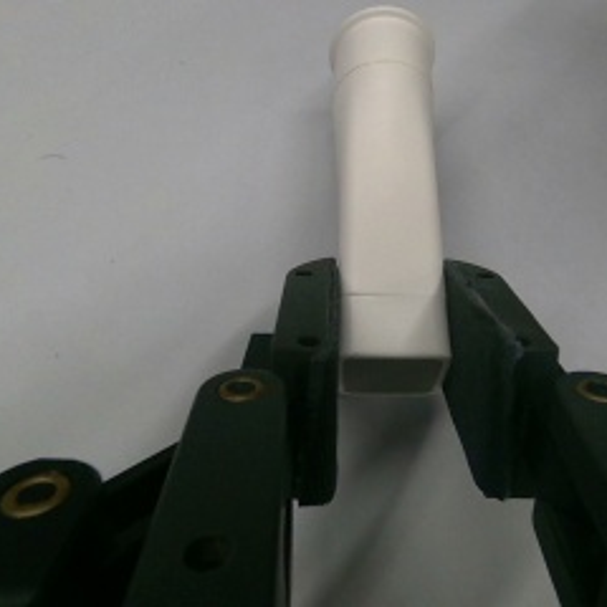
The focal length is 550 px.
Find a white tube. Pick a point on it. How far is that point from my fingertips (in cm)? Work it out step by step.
Where the fingertips would meet: pixel (400, 313), depth ≈ 11.2 cm
White tube: pixel (393, 330), depth ≈ 9.1 cm
Forward = object depth - fingertip depth = 9.1 - 11.2 = -2.1 cm
Right of the fingertips ≈ -0.3 cm
Down from the fingertips ≈ 0.2 cm
Distance = sqrt(forward^2 + right^2 + down^2) = sqrt((-2.1)^2 + (-0.3)^2 + 0.2^2) = 2.1 cm
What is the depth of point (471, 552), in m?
0.103
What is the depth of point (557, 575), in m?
0.068
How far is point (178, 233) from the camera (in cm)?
13.4
